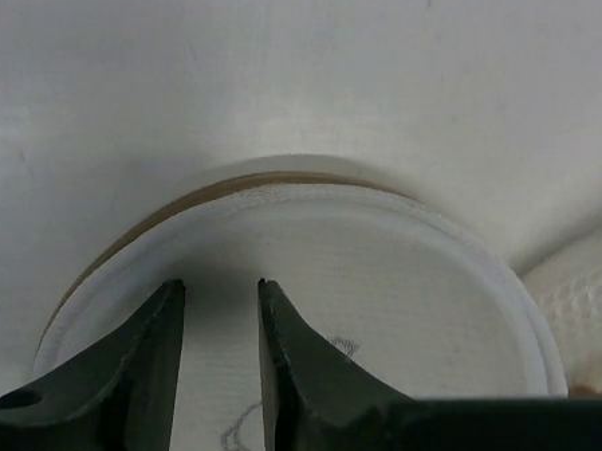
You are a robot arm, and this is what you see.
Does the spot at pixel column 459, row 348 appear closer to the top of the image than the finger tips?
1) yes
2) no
2
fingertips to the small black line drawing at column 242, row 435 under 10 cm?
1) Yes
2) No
1
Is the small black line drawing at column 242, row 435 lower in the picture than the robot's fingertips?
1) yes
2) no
1
